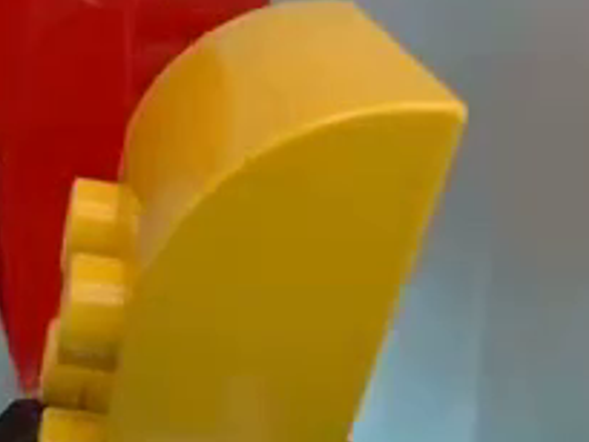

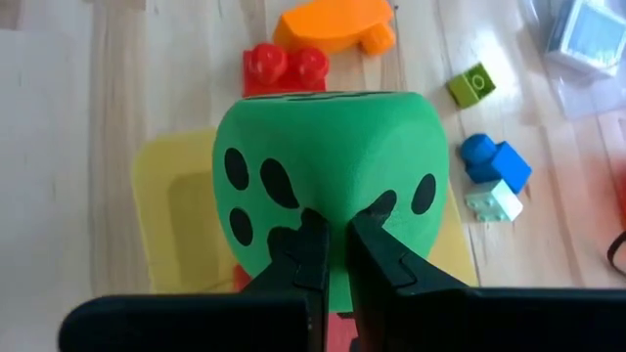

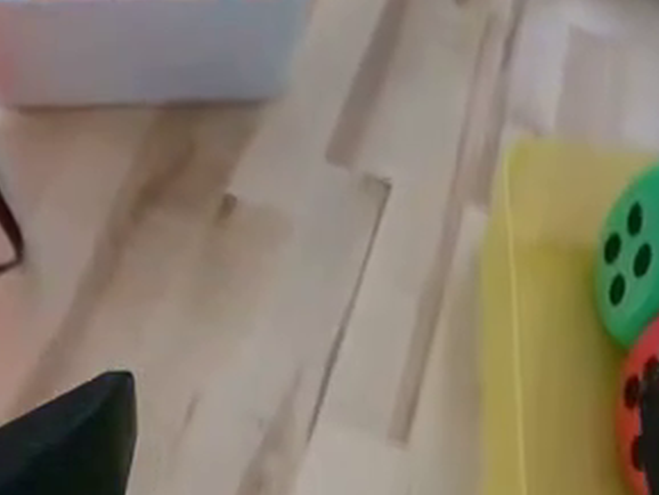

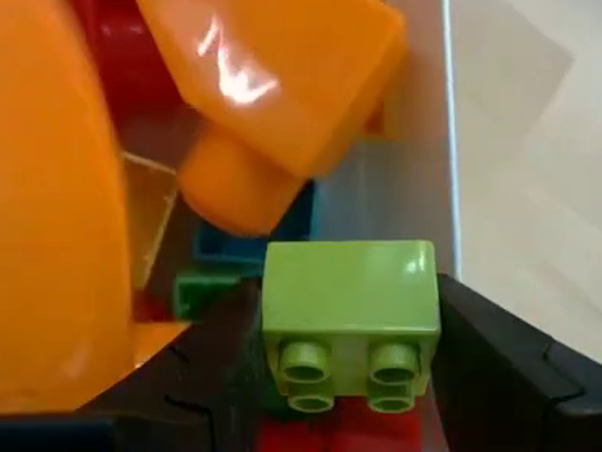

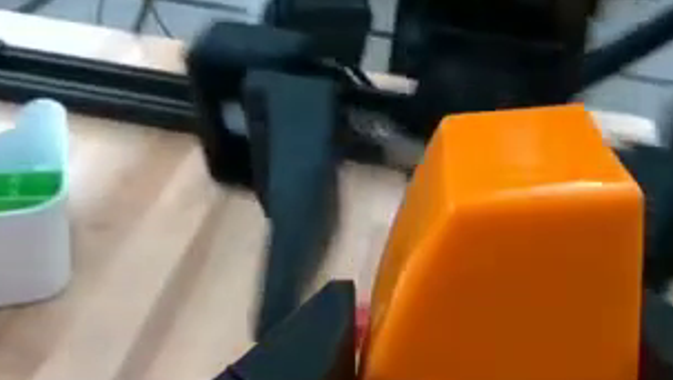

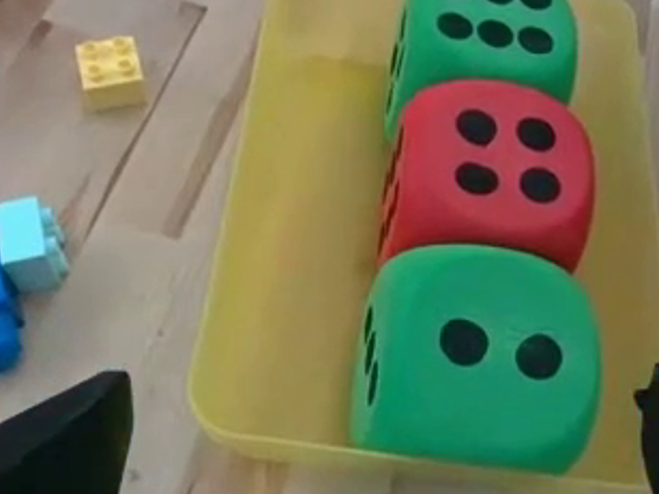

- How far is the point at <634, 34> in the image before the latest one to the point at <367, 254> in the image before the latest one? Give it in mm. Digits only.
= 275
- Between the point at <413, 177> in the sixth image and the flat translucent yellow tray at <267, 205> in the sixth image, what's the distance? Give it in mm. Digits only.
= 102
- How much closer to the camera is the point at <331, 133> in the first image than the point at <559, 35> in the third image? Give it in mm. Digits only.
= 470
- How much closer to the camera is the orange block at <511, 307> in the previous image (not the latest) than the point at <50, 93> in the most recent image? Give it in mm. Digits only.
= 310
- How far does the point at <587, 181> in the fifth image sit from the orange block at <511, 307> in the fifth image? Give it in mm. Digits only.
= 16
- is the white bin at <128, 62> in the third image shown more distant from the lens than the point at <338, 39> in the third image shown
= nope
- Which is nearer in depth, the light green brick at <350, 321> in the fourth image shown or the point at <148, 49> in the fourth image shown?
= light green brick at <350, 321> in the fourth image shown
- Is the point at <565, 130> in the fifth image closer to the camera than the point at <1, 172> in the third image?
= yep
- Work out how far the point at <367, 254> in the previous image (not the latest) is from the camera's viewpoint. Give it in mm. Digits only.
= 561
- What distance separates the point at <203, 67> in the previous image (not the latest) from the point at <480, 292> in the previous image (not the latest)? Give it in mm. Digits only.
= 179
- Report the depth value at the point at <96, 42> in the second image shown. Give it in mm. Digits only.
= 221
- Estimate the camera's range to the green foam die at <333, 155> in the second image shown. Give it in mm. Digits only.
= 95
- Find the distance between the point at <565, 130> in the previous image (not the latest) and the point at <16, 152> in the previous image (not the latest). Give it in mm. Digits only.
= 549
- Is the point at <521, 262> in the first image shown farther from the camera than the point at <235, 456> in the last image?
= nope
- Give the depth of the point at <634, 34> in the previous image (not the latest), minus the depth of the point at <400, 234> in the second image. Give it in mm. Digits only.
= 437
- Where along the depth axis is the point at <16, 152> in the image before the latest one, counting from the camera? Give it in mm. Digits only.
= 565
